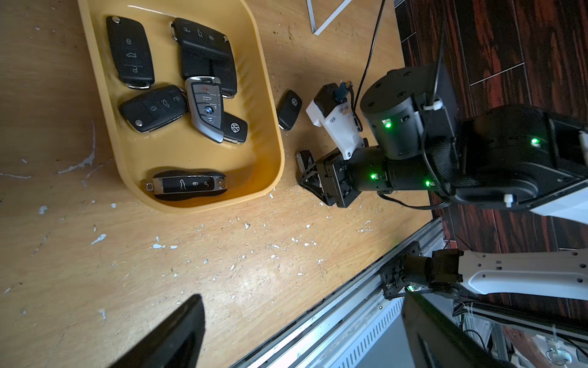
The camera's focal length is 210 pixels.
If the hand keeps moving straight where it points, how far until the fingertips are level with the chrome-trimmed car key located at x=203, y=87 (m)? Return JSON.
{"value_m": 0.212}
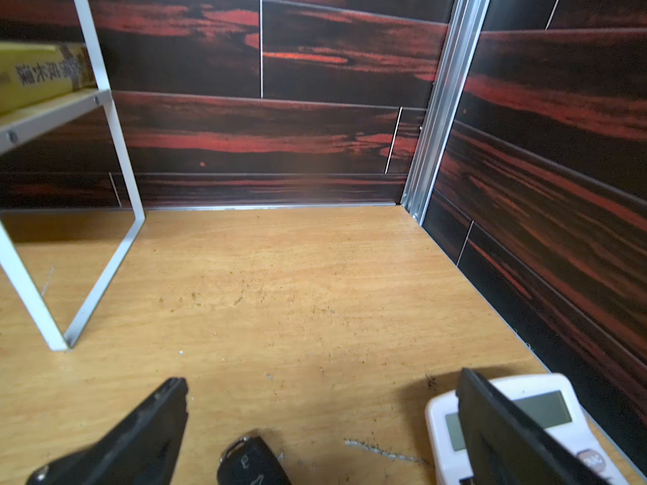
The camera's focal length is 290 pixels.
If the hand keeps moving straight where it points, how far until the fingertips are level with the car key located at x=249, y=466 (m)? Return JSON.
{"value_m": 0.031}
